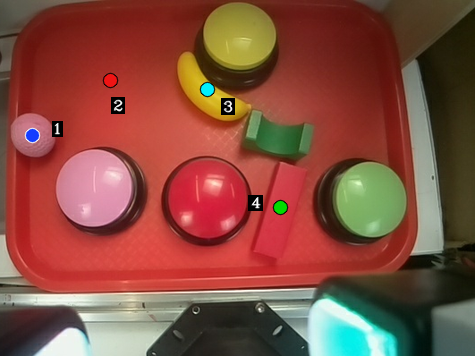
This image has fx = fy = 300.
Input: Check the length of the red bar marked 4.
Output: 92 millimetres.
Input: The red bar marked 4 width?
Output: 29 millimetres.
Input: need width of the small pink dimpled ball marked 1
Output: 40 millimetres.
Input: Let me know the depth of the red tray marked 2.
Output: 298 millimetres.
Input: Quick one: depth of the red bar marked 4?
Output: 285 millimetres.
